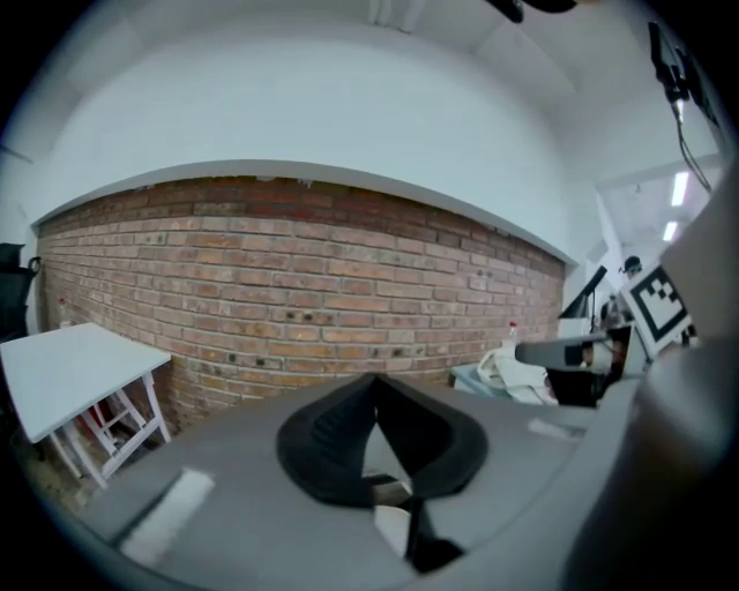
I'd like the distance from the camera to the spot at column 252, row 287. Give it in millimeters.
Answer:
Around 526 millimeters.
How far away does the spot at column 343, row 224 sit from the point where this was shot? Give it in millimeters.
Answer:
Around 587 millimeters.
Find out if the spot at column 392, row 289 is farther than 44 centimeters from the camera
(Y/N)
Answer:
Y.
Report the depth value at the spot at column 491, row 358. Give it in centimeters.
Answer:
Around 57.5 centimeters.
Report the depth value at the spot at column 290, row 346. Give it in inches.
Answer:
Around 22.1 inches.
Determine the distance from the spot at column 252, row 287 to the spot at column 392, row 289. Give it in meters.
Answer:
Around 0.495 meters.
